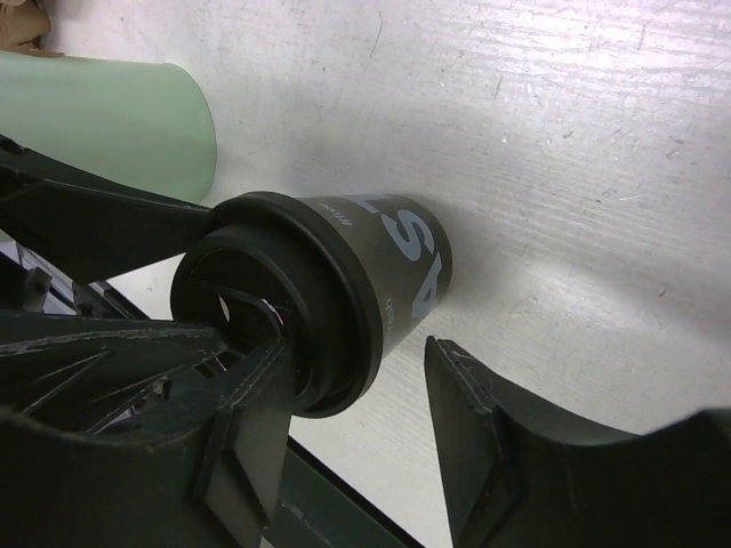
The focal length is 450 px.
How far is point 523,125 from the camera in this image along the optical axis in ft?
0.619

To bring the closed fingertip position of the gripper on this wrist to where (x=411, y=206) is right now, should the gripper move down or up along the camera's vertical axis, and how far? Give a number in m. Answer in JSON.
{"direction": "up", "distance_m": 0.050}

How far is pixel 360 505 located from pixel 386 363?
130 mm

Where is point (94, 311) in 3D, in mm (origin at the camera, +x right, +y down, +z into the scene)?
(-309, 44, 512)

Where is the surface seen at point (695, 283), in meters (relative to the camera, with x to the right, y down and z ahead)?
(0.124, 0.004, 0.166)

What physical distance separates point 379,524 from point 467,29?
12.36 inches

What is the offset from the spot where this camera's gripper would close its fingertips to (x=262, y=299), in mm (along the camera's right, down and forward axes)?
(-31, -10, 1)

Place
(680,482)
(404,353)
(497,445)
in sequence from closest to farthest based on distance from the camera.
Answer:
(680,482) → (497,445) → (404,353)

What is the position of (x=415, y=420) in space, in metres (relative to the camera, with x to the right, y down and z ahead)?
(0.031, 0.089, 0.270)

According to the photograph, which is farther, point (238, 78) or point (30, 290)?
point (238, 78)

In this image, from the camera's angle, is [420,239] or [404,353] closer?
[420,239]

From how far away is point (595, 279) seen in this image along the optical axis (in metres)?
0.187

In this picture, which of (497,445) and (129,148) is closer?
(497,445)

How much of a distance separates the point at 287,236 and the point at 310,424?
0.748 ft

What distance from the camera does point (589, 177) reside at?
178mm

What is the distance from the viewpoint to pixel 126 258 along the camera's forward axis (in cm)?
19.6

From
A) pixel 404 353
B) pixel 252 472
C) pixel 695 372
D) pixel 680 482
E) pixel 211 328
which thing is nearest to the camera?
pixel 680 482

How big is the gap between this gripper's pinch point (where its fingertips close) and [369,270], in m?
0.020

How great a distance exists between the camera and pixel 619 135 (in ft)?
0.553

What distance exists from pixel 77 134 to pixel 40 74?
35mm

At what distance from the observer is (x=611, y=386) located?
194mm

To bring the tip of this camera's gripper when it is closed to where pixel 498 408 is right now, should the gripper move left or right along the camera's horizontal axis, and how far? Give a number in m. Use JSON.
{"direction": "right", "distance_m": 0.029}

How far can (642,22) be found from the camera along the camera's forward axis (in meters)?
0.156

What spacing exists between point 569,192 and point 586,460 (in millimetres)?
163

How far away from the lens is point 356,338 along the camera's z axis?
148 millimetres

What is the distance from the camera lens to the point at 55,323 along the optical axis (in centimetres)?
13.0

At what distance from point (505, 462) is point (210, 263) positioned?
0.123m
